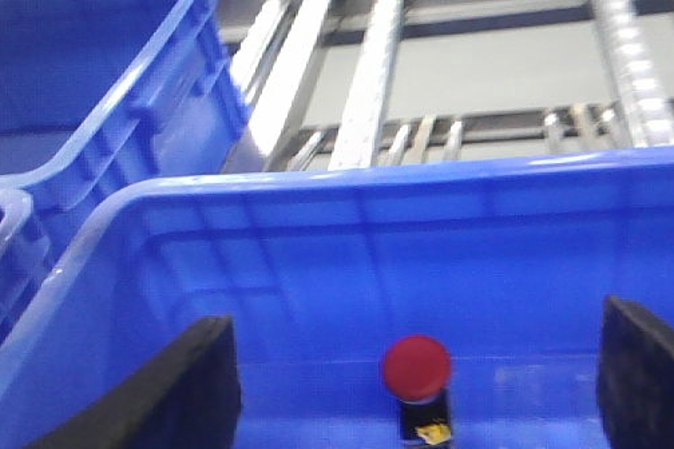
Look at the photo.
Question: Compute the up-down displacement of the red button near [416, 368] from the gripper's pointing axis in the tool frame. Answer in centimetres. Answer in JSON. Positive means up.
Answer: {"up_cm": -14.2}

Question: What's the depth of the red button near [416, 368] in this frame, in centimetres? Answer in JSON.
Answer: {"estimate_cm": 34.2}

